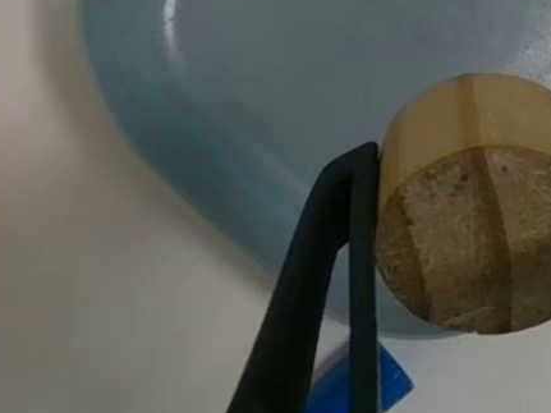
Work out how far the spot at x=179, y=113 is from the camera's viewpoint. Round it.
20 centimeters
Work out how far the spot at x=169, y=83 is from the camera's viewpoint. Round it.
20 centimeters
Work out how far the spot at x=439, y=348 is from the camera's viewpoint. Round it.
22 centimeters
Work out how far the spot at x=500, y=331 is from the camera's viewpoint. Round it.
11 centimeters
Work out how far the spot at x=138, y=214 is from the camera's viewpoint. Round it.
22 centimeters
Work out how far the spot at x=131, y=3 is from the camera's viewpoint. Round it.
20 centimeters
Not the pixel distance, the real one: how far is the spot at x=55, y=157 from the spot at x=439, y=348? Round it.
11 centimeters
